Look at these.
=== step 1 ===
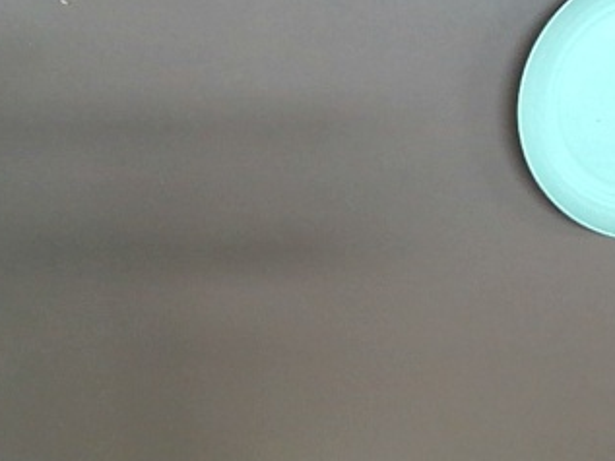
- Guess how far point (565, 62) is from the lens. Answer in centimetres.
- ~57.8 cm
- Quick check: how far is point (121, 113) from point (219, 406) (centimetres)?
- ~28.4 cm
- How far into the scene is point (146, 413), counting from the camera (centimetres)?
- ~73.3 cm
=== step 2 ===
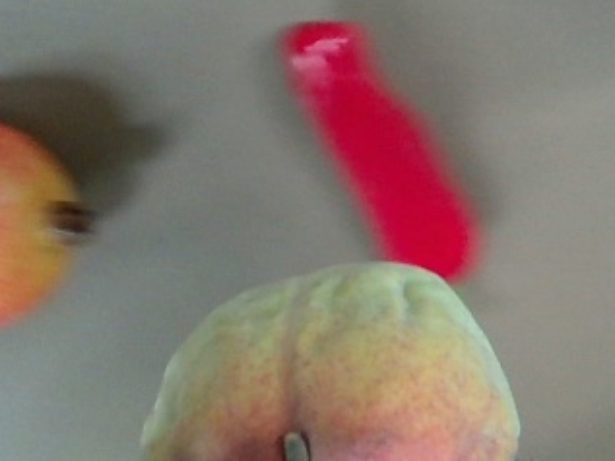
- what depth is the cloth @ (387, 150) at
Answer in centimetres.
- ~28.3 cm
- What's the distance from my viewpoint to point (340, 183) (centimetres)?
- ~31.3 cm
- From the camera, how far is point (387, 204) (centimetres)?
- ~29.2 cm
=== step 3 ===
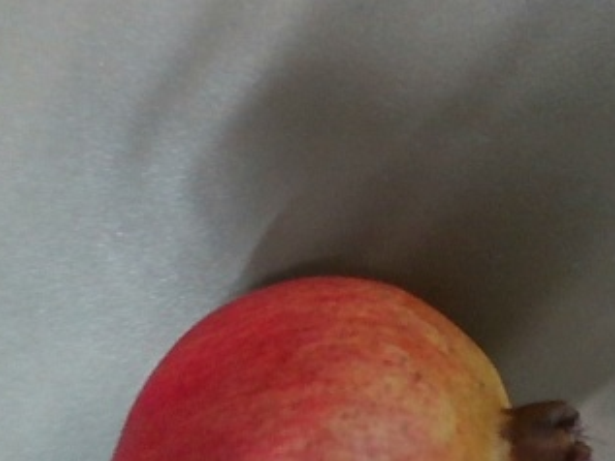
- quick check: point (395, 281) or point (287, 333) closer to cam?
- Point (287, 333)
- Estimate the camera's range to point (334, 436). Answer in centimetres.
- ~11.3 cm
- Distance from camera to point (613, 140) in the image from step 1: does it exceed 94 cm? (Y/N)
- N
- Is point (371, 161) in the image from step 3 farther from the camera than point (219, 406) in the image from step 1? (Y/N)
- N
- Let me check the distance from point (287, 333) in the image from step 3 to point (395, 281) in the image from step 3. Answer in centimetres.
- ~4.0 cm
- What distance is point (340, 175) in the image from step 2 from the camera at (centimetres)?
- ~31.0 cm
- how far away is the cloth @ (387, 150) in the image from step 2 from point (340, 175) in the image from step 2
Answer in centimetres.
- ~3.3 cm
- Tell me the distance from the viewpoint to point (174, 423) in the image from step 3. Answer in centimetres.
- ~12.3 cm
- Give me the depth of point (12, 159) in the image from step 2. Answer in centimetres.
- ~26.0 cm
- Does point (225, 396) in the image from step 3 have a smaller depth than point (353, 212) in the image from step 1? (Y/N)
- Y
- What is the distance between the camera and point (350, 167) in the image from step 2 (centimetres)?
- ~28.8 cm
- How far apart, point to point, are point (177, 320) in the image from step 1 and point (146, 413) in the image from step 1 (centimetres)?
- ~10.4 cm
